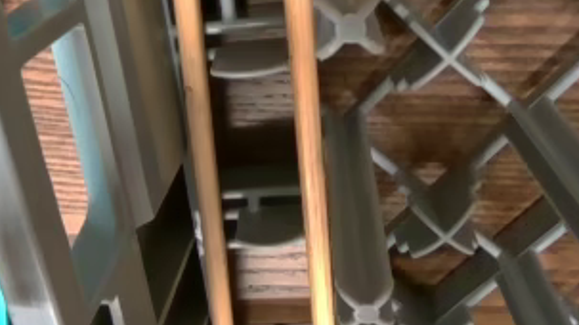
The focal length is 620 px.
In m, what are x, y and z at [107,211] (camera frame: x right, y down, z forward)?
(-0.040, 0.011, 0.137)

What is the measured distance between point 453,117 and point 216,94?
7.4 centimetres

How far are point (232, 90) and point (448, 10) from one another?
0.068m

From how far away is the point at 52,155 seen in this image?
207mm

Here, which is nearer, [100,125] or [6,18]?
[6,18]

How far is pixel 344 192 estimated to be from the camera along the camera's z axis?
14.4cm

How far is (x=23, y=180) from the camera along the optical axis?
9.6cm

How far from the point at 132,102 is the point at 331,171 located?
0.169ft

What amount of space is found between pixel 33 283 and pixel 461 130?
138mm

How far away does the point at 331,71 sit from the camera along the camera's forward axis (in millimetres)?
188

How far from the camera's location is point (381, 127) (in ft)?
0.646

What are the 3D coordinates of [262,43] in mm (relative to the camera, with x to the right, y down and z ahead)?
(-7, -33, 169)

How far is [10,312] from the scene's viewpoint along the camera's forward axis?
0.348 feet

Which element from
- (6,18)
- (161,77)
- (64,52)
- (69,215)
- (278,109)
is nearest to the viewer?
(6,18)

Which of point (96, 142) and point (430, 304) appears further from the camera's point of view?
point (430, 304)

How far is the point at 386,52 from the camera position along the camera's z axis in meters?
0.185

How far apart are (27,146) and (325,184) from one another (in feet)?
0.288

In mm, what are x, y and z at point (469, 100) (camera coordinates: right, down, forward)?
(55, -19, 192)

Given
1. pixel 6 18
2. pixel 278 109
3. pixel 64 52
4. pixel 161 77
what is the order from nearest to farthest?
pixel 6 18 → pixel 64 52 → pixel 161 77 → pixel 278 109

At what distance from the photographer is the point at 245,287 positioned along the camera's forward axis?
0.225 m

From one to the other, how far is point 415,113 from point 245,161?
0.056 meters

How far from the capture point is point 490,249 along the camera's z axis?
0.665 feet

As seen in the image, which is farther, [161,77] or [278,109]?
[278,109]
